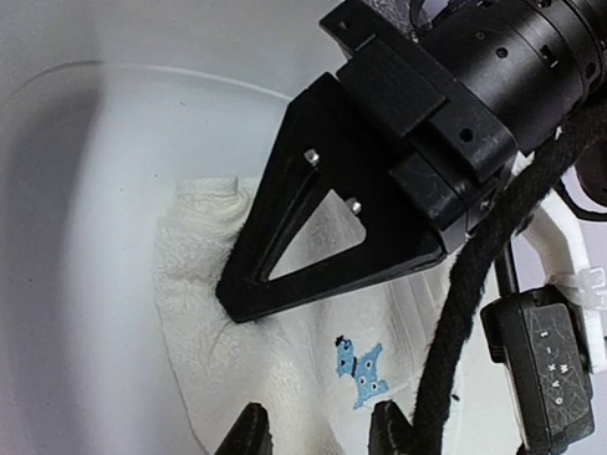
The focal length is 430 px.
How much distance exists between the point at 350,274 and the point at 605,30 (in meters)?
0.12

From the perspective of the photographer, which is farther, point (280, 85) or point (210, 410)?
point (280, 85)

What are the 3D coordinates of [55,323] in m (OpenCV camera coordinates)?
(-0.084, 0.033, 0.126)

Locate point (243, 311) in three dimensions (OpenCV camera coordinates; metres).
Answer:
(-0.021, 0.030, 0.148)

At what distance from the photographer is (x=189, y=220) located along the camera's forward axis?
6.78 inches

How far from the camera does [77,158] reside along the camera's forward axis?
0.14 metres

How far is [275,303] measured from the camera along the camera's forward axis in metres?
0.14

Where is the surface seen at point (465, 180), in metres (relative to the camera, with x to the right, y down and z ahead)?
(0.038, -0.011, 0.095)

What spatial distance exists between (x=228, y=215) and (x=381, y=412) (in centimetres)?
11.7

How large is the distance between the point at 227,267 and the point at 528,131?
0.11 meters

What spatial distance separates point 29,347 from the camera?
11.6cm

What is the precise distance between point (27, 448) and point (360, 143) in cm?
14.5

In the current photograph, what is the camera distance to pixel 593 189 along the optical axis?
0.17 metres

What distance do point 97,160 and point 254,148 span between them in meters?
0.09

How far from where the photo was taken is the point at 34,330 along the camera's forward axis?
0.391 feet

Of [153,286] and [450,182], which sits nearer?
[450,182]

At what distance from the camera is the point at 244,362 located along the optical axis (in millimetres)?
165

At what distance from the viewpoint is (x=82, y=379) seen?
128mm

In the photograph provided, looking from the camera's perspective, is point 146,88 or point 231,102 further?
point 231,102

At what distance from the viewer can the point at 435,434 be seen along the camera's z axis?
75 millimetres

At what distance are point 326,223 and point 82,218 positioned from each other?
0.13 m

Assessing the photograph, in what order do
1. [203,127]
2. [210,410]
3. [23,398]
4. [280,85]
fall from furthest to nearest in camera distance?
[280,85] > [203,127] > [210,410] > [23,398]

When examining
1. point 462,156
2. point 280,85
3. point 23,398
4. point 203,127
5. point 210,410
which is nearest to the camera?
point 462,156
